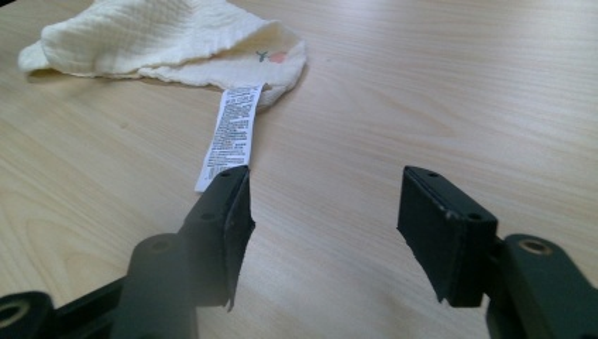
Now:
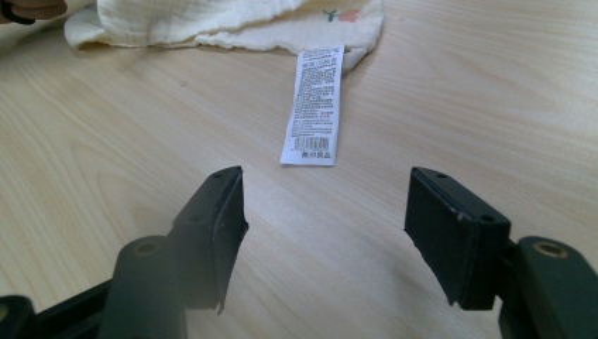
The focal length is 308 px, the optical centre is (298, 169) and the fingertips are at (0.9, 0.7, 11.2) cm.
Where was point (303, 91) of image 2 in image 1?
[223, 124]
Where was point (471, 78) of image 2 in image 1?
[384, 110]
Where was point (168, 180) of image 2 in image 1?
[104, 221]
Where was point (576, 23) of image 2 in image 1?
[477, 64]
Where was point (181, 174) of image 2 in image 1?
[117, 214]
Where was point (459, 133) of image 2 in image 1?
[374, 159]
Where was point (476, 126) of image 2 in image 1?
[388, 152]
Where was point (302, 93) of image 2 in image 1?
[221, 127]
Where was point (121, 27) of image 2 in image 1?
[66, 58]
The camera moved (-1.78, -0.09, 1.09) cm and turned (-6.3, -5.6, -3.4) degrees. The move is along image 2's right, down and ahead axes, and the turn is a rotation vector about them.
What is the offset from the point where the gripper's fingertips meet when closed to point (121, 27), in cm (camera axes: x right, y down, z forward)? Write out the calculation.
Match in image 1: (66, 58)
Lens distortion: too large to triangulate
Estimated depth ~ 25.8 cm
Right of the camera ~ -15.0 cm
Down from the camera ~ -12.0 cm
From the fingertips = (right, down, depth) - fingertips = (-15.0, -12.0, 25.8) - (0.9, 0.7, 11.2) = (-15.9, -12.7, 14.6) cm
Between the fingers? no
